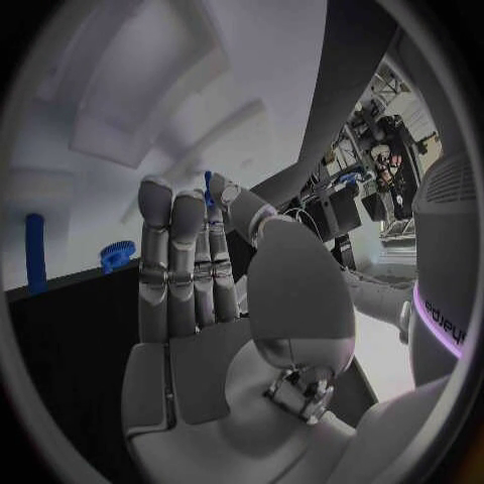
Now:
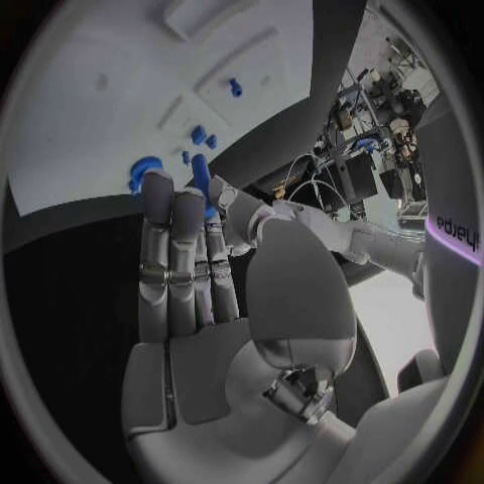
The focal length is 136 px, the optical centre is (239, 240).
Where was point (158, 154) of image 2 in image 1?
[129, 238]
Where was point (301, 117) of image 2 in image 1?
[288, 177]
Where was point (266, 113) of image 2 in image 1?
[249, 184]
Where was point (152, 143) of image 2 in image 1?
[120, 234]
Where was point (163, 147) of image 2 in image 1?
[133, 233]
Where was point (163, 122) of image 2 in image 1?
[127, 219]
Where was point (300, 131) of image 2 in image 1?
[286, 187]
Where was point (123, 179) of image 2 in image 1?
[96, 260]
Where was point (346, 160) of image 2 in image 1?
[330, 196]
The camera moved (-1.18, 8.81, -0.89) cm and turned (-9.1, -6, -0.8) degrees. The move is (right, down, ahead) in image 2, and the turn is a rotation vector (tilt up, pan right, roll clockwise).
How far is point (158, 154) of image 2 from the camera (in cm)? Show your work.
In image 1: (129, 238)
Lens distortion: too large to triangulate
Depth ≈ 19.6 cm
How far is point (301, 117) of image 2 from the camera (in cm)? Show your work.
In image 1: (288, 177)
Lens distortion: too large to triangulate
Depth ≈ 27.1 cm
